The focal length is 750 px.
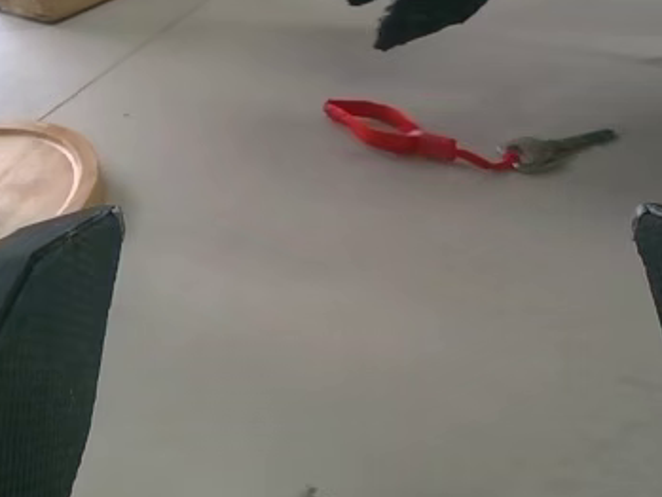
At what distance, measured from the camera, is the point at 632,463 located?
18.1 cm

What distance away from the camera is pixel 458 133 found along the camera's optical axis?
12.13 inches

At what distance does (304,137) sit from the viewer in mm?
316

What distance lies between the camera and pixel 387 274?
0.797ft

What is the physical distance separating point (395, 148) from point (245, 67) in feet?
0.402

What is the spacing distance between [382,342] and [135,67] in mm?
249

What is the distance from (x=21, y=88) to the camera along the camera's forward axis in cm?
38.2

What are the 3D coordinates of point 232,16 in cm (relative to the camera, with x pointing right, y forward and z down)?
(-6.1, 44.9, -14.3)

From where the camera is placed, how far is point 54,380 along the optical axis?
0.076m

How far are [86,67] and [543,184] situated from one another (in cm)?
25.8

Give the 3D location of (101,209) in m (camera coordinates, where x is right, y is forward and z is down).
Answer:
(-0.030, 0.096, -0.005)

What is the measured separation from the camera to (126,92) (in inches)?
14.61

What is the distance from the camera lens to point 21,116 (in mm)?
355

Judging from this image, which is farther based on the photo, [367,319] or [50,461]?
[367,319]

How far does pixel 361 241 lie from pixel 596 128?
12.0cm

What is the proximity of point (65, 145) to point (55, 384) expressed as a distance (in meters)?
0.251

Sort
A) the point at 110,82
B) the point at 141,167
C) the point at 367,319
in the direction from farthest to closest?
the point at 110,82, the point at 141,167, the point at 367,319

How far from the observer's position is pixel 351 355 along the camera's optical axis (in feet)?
0.704

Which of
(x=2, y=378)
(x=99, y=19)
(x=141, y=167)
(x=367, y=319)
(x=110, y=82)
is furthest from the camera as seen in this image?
(x=99, y=19)

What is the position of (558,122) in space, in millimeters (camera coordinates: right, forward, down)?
(95, 312, -53)

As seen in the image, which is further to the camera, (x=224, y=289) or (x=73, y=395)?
(x=224, y=289)

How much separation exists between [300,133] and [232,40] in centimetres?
12.8

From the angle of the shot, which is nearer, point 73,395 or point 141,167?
point 73,395
